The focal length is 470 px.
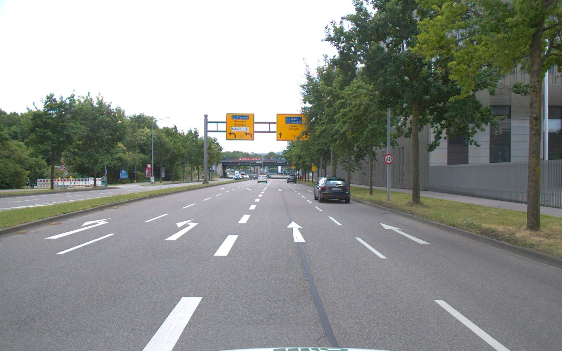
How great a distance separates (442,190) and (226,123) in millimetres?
26616

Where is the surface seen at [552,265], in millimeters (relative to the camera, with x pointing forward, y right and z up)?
(8427, 4762, -1576)

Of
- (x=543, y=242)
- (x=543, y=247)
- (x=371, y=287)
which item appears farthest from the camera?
(x=543, y=242)

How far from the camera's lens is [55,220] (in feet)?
45.0

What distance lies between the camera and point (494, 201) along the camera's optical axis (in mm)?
25887

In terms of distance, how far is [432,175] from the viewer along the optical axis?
40.1 meters

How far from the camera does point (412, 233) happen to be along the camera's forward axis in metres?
12.7

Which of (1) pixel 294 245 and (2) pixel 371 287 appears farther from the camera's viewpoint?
(1) pixel 294 245

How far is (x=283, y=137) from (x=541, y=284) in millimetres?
48327

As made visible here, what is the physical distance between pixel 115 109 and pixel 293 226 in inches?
1749

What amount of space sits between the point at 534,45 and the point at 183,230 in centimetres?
1005

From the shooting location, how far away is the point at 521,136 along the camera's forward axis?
1612 inches

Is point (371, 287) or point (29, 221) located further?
point (29, 221)

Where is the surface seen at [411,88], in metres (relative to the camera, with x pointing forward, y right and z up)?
(20.50, 5.46, 3.49)

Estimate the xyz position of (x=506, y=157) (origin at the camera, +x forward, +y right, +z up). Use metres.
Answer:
(41.25, 19.29, 1.27)

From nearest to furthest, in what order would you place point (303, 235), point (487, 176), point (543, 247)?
point (543, 247), point (303, 235), point (487, 176)

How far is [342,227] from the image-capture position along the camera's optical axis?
1402 cm

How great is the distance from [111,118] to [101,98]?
2337 mm

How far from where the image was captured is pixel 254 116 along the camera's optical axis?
57043 mm

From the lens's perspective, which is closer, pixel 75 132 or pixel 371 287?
pixel 371 287

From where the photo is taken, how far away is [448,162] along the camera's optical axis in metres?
40.8

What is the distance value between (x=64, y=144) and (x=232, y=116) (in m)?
19.1

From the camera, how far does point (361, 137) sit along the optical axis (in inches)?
1339
